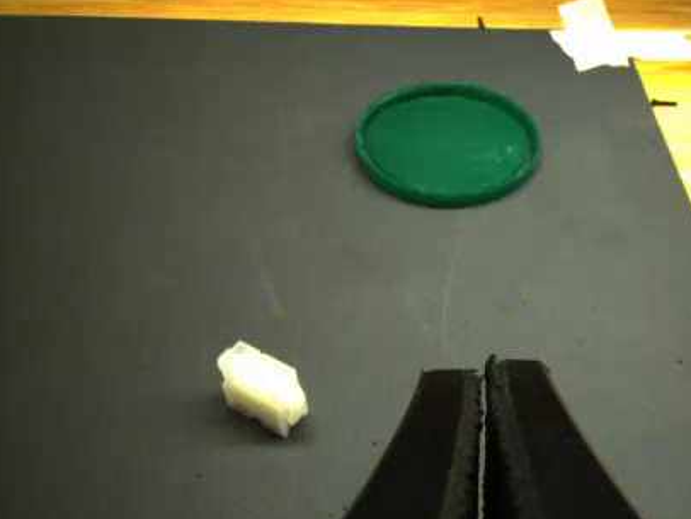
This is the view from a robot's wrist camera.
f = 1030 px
If rows were numbered upward starting from the bottom edge, which of the white terminal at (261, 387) or the green lid would be in a lower-numbered row?
a: the green lid b: the white terminal
=> b: the white terminal
If the green lid is handed over to where the white terminal sits, which way does it travel in the image, right or left?
a: left b: right
=> a: left
Measuring distance in pixels from the image's bottom edge, which of the green lid or the white terminal is closer?
a: the white terminal b: the green lid
=> a: the white terminal
A point further along the ray from the white terminal past the green lid lies on which side of the green lid, right or left?
a: left b: right
=> b: right
